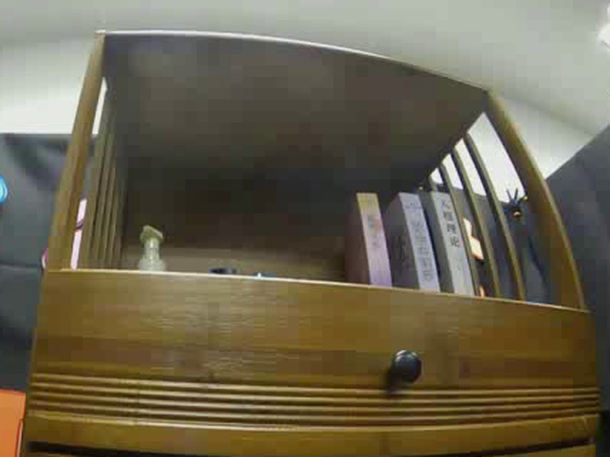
In camera coordinates, the point at 282,386 has a depth of 29 centimeters.
Of the point at 90,3 and the point at 265,356, the one nearer the lens is the point at 265,356.
The range from the camera to the point at 291,244 is 80 centimeters.
From the camera's viewpoint, the farther of the point at 161,227 and the point at 352,386 is the point at 161,227.
In this image, the depth of the point at 195,393 is roughly 27 centimeters.
The point at 90,3 and the point at 161,227 sit about 149 centimeters from each other.
Between the point at 352,386 and the point at 282,386, the distance is 5 centimeters.
